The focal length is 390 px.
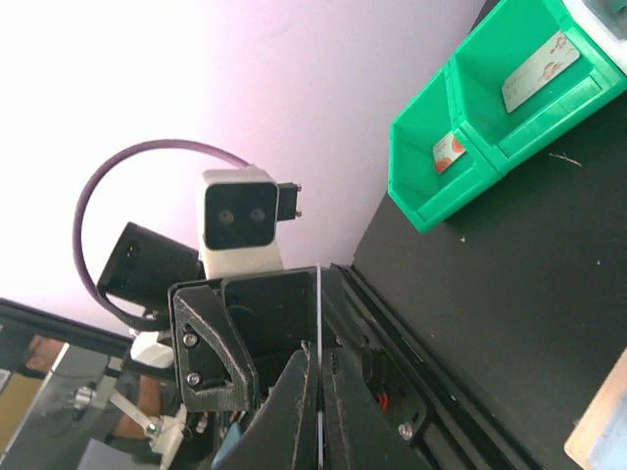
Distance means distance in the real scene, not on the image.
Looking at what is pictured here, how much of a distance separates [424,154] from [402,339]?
263mm

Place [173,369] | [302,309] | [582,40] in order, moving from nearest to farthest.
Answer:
[302,309], [582,40], [173,369]

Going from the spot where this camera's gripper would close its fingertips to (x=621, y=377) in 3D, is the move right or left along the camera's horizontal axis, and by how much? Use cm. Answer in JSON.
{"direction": "right", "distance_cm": 19.6}

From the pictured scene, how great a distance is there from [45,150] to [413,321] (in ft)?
1.996

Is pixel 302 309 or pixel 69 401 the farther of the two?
pixel 69 401

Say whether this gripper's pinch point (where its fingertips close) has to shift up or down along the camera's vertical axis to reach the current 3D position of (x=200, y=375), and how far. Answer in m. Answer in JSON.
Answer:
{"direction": "down", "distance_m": 0.039}

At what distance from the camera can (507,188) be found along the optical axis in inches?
16.01

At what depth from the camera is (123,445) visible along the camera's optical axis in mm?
1249

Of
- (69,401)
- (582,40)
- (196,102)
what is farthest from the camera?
(69,401)

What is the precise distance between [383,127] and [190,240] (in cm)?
40.4

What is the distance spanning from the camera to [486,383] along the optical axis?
336 mm

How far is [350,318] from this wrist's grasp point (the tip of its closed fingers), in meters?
0.099

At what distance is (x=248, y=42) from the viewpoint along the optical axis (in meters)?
0.620

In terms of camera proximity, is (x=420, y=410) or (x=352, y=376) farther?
(x=420, y=410)

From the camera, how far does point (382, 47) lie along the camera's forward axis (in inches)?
26.17

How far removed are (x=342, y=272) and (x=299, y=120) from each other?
0.284 metres

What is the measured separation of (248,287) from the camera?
21.7 centimetres

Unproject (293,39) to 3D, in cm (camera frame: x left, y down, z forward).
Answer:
(2.7, -32.6, 63.2)

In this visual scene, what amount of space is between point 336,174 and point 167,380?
43.9cm

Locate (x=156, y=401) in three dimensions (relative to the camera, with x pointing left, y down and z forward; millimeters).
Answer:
(502, 544, 1246)

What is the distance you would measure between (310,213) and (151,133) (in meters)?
0.305

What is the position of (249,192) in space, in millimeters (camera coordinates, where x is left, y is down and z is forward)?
(34, -24, 215)

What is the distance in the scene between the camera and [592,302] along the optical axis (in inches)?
11.10

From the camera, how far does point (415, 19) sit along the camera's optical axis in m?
0.664

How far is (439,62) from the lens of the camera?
2.266 ft

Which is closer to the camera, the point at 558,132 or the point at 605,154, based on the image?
the point at 605,154

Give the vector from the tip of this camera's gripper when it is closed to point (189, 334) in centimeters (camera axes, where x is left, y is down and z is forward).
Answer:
(6.4, 1.7, 10.0)
